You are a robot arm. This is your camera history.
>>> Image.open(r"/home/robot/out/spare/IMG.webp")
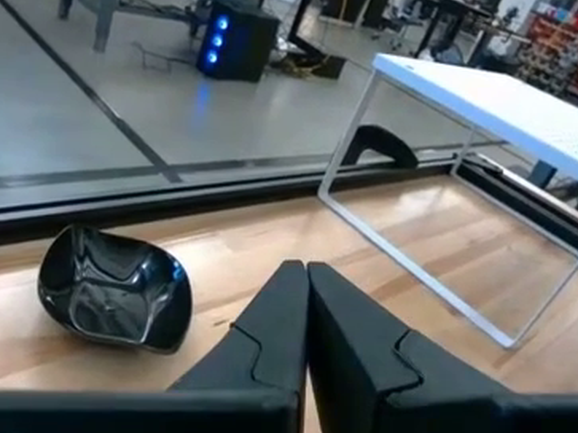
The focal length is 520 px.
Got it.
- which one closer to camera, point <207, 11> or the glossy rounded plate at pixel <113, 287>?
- The glossy rounded plate at pixel <113, 287>.
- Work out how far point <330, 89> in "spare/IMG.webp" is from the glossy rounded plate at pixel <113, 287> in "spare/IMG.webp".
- 4.30 m.
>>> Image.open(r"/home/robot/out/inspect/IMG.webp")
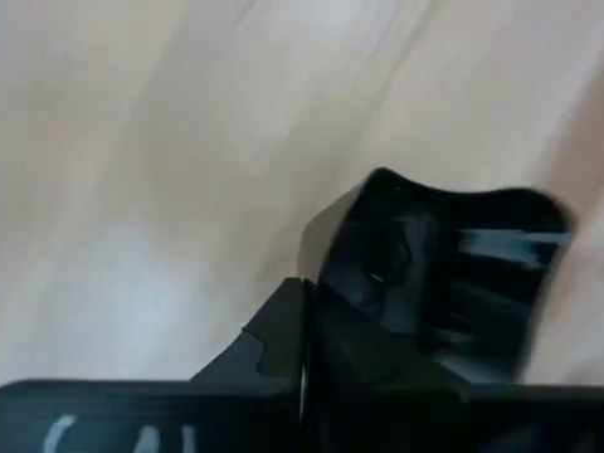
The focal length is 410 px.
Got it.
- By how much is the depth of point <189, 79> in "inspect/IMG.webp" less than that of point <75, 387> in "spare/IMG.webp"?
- 0.13 m.
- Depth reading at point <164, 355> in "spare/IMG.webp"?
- 0.29 m.
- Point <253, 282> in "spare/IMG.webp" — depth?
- 0.37 m.
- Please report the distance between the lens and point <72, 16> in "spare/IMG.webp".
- 3.60 m.
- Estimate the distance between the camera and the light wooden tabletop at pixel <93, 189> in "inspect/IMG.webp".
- 0.12 m.
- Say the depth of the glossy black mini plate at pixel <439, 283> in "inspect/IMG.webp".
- 0.12 m.
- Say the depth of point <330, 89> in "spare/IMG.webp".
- 4.42 m.
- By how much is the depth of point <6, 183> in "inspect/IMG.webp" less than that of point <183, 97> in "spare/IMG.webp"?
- 2.99 m.
